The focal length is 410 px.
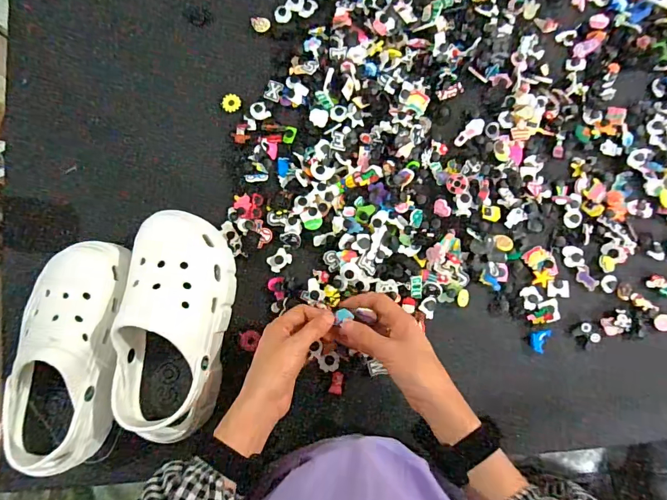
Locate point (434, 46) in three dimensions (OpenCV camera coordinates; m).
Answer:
(0.130, -0.263, 0.528)

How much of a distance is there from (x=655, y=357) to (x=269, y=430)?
47.5cm

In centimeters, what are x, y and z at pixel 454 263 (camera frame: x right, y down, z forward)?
(14.8, 1.7, 50.9)

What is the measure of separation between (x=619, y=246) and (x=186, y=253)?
524mm

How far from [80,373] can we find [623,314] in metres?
0.627

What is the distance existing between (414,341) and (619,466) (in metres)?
0.785

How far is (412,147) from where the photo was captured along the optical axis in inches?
20.75

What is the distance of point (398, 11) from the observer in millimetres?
553

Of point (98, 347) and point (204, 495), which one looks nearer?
point (204, 495)

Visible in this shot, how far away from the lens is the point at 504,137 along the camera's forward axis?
1.757ft

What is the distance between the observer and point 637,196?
1.758 ft

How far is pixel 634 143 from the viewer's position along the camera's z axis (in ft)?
1.756

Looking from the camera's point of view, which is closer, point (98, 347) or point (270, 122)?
point (98, 347)

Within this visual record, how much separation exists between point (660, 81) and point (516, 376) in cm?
43.3

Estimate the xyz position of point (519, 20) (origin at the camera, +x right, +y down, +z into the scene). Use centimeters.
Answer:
(25.0, -30.9, 55.6)

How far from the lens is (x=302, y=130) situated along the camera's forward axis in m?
0.536

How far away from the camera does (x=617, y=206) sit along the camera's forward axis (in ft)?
1.740

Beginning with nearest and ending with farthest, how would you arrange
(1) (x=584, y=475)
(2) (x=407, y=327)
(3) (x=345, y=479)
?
(3) (x=345, y=479) < (2) (x=407, y=327) < (1) (x=584, y=475)

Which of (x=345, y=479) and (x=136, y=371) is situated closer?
(x=345, y=479)

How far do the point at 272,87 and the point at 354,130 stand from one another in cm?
12.4

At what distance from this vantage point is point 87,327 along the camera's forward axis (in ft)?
1.375

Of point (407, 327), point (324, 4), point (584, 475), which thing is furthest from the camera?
point (584, 475)

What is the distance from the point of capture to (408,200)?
528 mm
